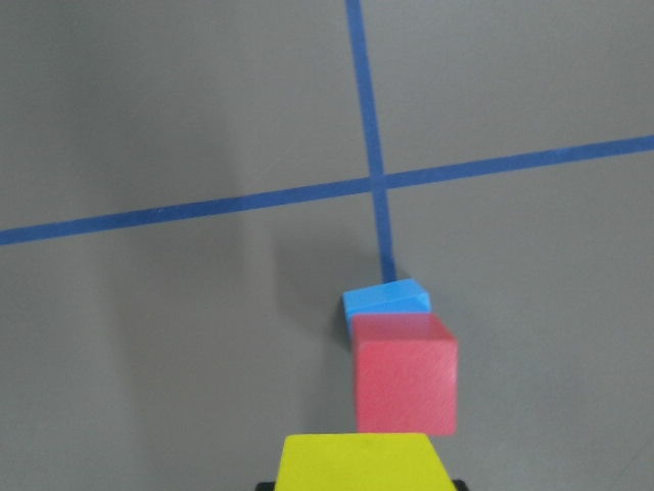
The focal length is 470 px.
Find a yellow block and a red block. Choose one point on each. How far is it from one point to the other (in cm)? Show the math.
Yellow block: at (357, 461), depth ~ 14.2 cm
Red block: at (404, 373), depth ~ 24.0 cm
Gap across the image ~ 3.0 cm
Depth gap = 24.0 - 14.2 = 9.8 cm
Total distance = sqrt(gap across the image**2 + depth gap**2) = sqrt(3.0**2 + 9.8**2) = 10.2 cm
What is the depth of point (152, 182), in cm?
31.8
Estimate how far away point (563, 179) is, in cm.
32.5
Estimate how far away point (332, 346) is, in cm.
33.5
